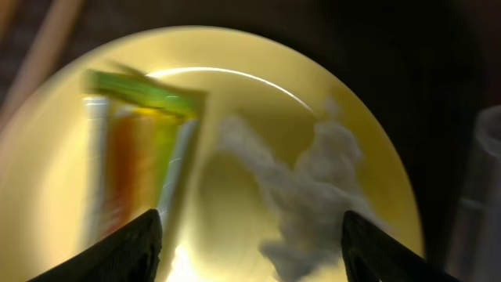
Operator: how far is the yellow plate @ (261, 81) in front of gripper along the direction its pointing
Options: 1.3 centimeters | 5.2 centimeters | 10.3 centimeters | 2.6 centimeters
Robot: 5.2 centimeters
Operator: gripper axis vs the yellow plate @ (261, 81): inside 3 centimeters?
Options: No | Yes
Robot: No
